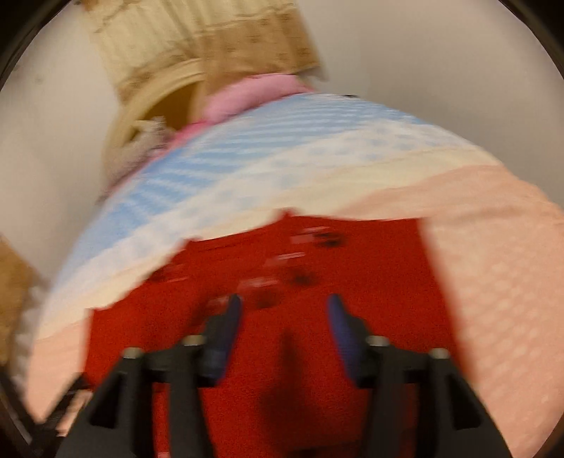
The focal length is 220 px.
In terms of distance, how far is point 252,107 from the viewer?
0.95m

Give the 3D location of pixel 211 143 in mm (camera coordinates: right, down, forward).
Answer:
(-263, -363, 696)

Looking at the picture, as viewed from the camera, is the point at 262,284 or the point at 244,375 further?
the point at 262,284

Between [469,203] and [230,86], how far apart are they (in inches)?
60.12

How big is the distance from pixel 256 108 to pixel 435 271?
3.597ft

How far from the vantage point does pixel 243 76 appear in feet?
3.79

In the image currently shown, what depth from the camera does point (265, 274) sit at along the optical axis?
221 mm

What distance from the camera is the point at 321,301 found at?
18.2cm

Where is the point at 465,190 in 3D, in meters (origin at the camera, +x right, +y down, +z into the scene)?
(0.231, -0.069, 0.201)

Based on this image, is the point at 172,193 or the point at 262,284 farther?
the point at 172,193

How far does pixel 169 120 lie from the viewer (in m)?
1.27

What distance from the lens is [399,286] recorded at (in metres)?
0.16

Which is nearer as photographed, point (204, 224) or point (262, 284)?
point (262, 284)

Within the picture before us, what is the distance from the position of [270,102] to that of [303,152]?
81.3cm

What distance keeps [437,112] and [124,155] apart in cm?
211.3

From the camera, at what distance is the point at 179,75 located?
1.05m

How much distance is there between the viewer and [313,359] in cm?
14.7
